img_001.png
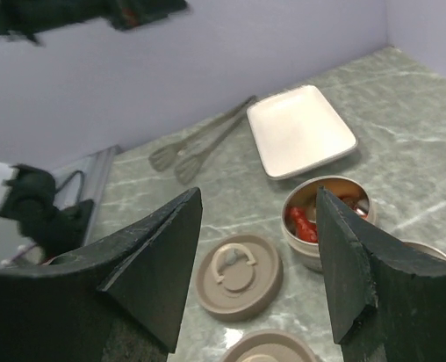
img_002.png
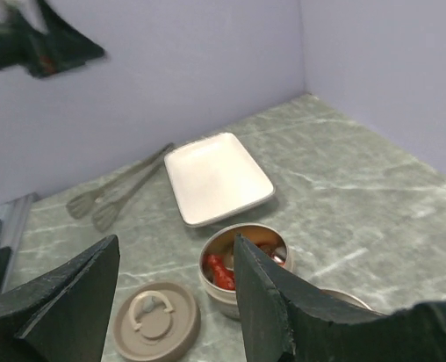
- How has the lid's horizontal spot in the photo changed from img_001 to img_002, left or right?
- Left
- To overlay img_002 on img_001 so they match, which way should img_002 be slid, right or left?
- Right
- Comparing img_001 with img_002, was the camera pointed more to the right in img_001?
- No
